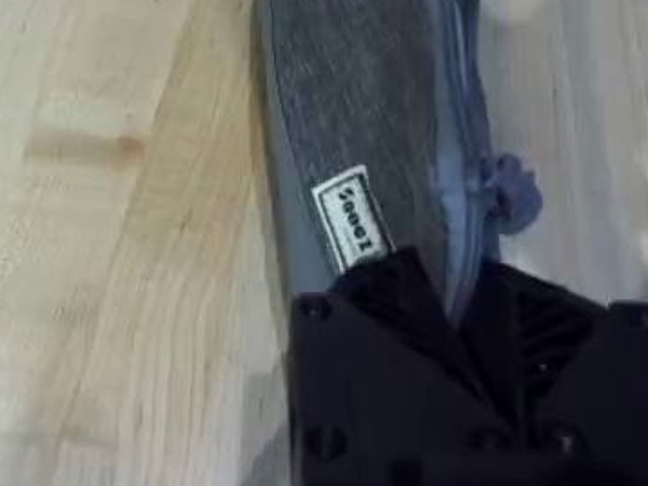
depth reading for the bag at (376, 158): 219 millimeters
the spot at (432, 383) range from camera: 135 millimeters
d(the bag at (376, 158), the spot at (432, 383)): 100 millimeters
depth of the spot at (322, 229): 224 millimeters
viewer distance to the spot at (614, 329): 154 millimeters
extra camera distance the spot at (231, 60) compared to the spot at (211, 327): 60 millimeters
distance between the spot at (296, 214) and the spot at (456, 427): 122 millimeters
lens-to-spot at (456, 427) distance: 127 millimeters
